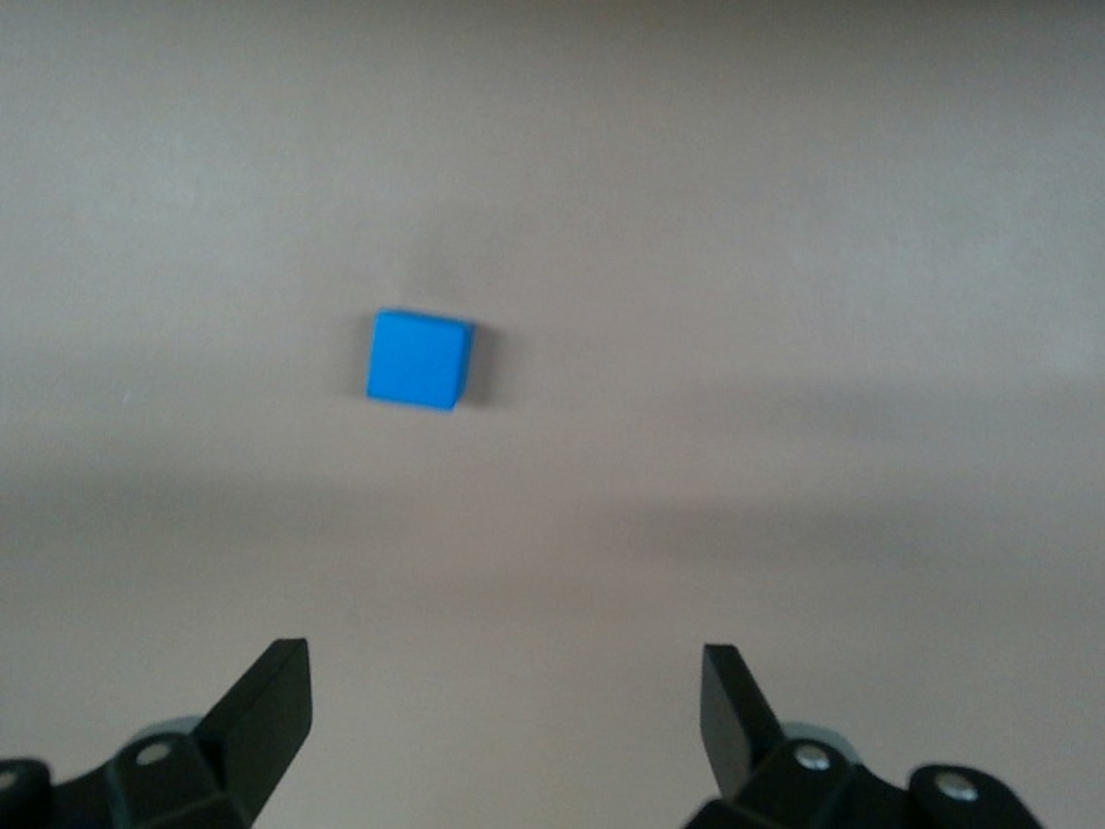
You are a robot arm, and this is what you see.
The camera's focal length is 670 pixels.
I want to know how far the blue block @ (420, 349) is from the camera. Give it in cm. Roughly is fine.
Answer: 36cm or so.
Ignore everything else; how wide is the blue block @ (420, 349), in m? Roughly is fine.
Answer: I'd say 0.05m.
